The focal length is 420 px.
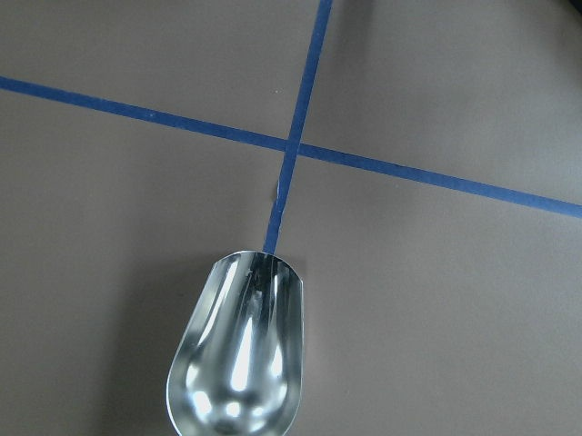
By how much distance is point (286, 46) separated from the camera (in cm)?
34.3

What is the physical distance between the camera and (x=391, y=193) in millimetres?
343

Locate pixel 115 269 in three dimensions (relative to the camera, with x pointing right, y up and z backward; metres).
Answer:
(-0.144, -0.043, -0.343)

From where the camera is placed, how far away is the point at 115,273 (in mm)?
343

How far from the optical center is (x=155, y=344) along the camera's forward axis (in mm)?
343

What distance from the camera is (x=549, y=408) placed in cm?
34.2

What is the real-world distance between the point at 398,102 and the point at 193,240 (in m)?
0.20

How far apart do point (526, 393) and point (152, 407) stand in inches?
12.03

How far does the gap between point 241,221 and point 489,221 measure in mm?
202

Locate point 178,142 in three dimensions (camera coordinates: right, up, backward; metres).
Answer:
(-0.093, 0.061, -0.343)

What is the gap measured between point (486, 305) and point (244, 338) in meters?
0.20

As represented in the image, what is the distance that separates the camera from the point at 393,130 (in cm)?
34.3

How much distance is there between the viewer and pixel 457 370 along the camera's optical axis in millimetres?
342

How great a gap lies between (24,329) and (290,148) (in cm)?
26.3

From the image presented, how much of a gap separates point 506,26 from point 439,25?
0.179 feet

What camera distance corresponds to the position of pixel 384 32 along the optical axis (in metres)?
0.34

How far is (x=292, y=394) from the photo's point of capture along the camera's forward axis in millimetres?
317

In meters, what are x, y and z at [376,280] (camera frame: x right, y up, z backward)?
(0.068, -0.052, -0.342)
